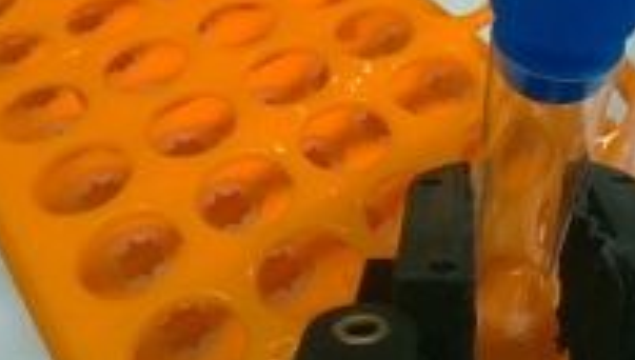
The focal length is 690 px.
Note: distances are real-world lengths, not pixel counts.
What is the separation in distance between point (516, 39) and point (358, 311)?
0.110 ft

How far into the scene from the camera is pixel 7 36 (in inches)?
6.87

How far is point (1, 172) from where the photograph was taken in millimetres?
145

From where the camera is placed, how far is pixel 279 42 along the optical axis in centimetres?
16.0

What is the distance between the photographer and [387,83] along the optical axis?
14.7 cm

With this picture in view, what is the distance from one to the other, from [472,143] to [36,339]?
0.11 m

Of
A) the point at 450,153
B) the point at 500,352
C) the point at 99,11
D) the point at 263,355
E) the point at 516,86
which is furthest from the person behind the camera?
the point at 99,11

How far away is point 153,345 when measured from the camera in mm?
118

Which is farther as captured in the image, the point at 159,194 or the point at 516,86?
the point at 159,194

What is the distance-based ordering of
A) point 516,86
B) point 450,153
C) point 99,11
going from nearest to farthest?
point 516,86 → point 450,153 → point 99,11

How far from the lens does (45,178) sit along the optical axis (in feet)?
0.47

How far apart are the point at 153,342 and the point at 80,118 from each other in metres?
0.06

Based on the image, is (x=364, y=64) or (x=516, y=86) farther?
(x=364, y=64)

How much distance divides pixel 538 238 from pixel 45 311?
0.281ft

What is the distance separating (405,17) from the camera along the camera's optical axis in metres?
0.16

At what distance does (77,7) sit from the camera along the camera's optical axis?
7.00 inches

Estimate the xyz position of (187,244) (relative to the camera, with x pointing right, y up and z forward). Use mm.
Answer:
(-22, -12, 128)

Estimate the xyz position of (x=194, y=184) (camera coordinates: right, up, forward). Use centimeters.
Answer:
(-2.2, -0.1, 13.7)

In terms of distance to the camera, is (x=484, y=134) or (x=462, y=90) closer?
(x=484, y=134)

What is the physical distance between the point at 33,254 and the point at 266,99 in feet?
0.18

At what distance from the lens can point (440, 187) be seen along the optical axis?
9.4cm

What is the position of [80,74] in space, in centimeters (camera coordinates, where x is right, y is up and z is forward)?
(-5.0, 2.3, 16.2)
